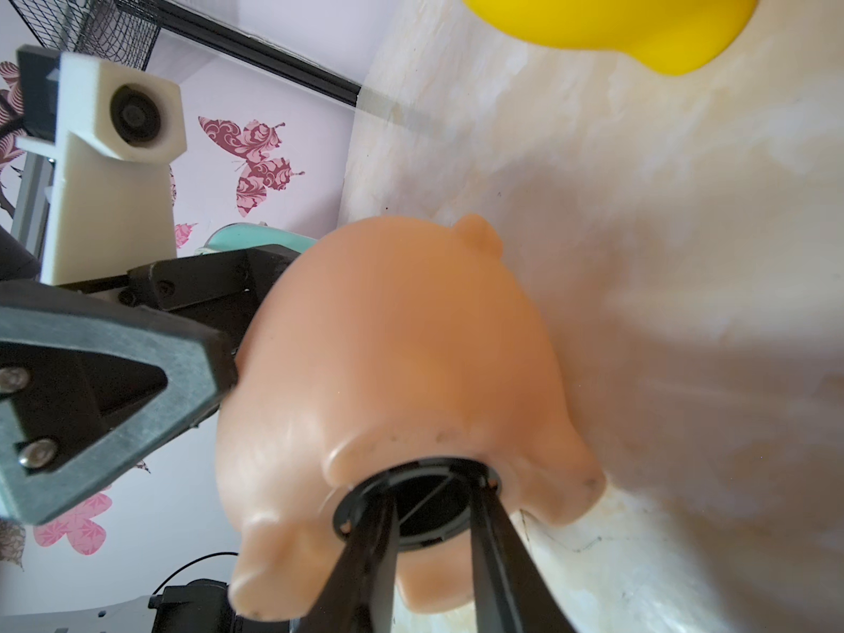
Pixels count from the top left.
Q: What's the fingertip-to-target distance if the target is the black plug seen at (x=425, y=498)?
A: 9 mm.
